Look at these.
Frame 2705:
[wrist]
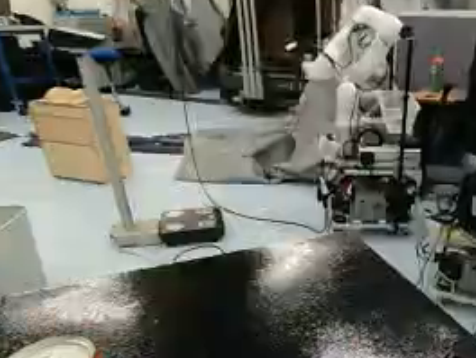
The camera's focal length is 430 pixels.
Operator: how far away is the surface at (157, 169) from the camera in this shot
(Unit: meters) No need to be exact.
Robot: 4.1
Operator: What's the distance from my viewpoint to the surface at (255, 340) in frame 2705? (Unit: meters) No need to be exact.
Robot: 0.4
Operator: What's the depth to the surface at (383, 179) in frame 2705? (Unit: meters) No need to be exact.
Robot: 2.4
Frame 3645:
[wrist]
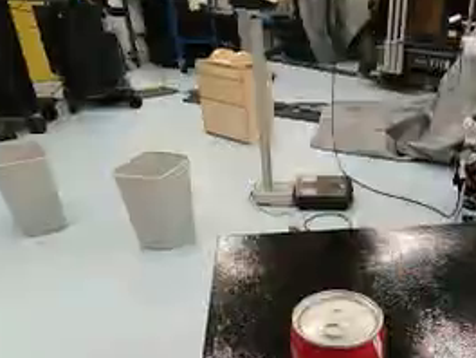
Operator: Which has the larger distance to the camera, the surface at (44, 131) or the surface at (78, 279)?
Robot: surface at (44, 131)
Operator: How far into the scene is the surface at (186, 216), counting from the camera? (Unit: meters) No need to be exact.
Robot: 2.3
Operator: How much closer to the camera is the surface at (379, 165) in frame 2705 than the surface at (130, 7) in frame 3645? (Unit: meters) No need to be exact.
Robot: 5.0
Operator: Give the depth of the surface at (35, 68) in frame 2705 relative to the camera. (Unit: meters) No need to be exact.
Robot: 6.9
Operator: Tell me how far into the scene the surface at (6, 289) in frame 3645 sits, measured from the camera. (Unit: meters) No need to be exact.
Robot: 2.0
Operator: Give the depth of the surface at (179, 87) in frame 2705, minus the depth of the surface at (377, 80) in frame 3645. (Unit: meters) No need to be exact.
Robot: 1.8
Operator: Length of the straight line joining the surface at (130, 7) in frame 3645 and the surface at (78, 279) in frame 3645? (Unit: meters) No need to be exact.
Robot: 6.0
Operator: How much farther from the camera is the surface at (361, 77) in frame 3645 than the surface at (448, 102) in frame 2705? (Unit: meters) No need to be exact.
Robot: 3.9
